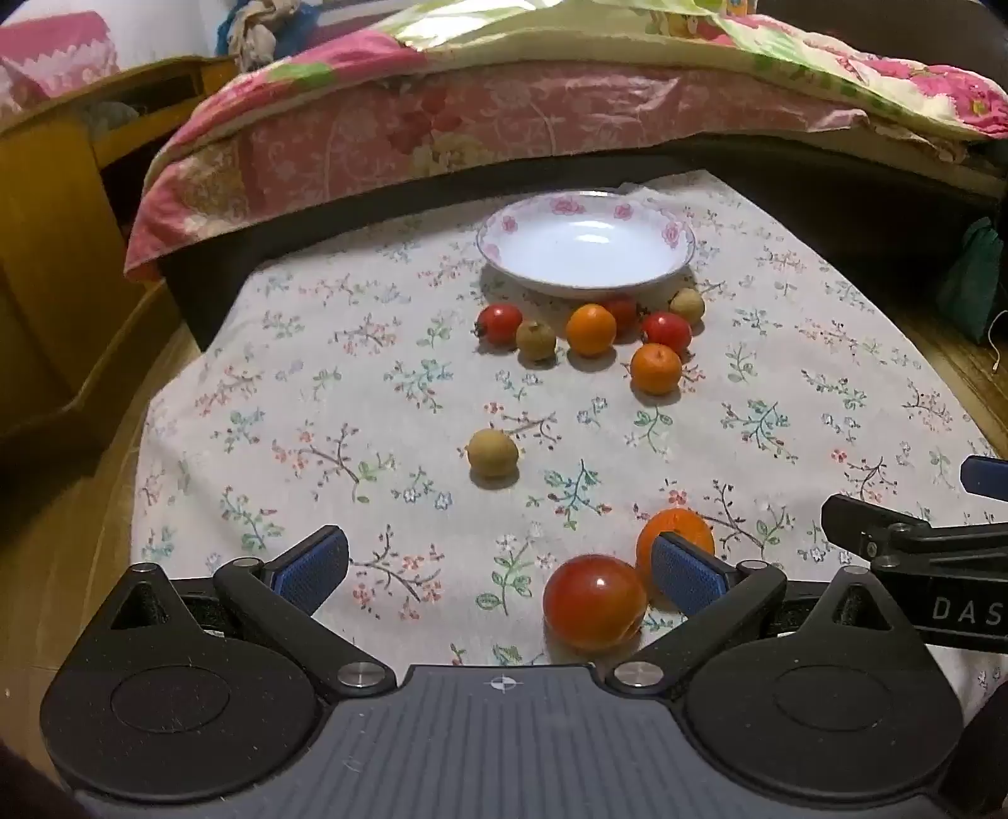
Q: Which is nearer to us in this shot, the cloth at x=378, y=391 or the red tomato at x=594, y=602?
A: The red tomato is nearer the lens.
Q: From this vantage point, how far off is the plate at x=586, y=243 (millimetres)?
A: About 395 millimeters from the camera.
Q: Tell me which of the lone longan at x=493, y=452 and the bed at x=504, y=114 sits nearer to the lens.
A: The lone longan sits closer.
Q: How wide is the lone longan at x=493, y=452 where the fingers would close on it (millimetres)?
A: I'd put it at 26 millimeters.
